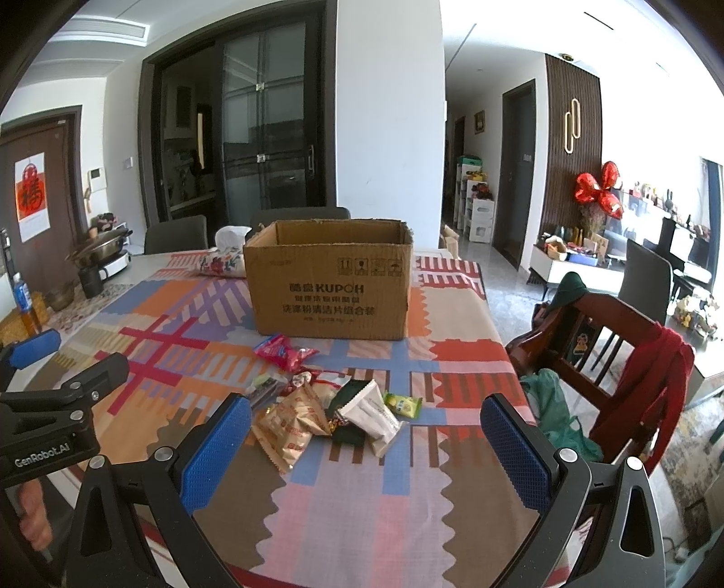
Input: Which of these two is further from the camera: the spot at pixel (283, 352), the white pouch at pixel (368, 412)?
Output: the spot at pixel (283, 352)
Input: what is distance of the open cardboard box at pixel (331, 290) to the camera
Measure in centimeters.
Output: 37.2 centimeters
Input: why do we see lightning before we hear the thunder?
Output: light travels much faster than sound, so the flash reaches us first.
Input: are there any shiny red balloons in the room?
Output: yes, there are some shiny red balloons over on the right side.
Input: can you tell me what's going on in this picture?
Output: a gripper with blue pads is facing a dining table with a colourful cloth, a cardboard box and a pile of small packets, with a home interior behind it.
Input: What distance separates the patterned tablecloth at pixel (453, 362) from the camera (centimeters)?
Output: 37.1 centimeters
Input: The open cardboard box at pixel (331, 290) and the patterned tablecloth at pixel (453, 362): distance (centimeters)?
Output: 19.5 centimeters
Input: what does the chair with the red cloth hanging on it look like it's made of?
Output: dark reddish-brown wood
